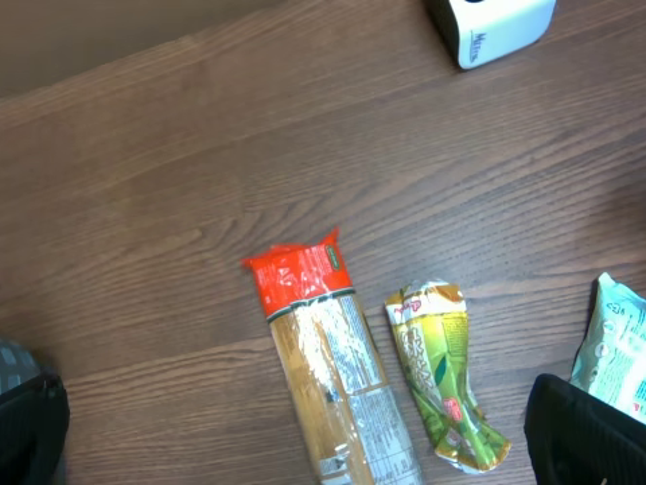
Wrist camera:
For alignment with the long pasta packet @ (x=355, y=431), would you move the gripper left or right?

right

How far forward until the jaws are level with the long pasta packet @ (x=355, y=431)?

roughly 165 millimetres

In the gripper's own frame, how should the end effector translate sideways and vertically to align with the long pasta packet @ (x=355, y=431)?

right: 51 millimetres, down: 203 millimetres

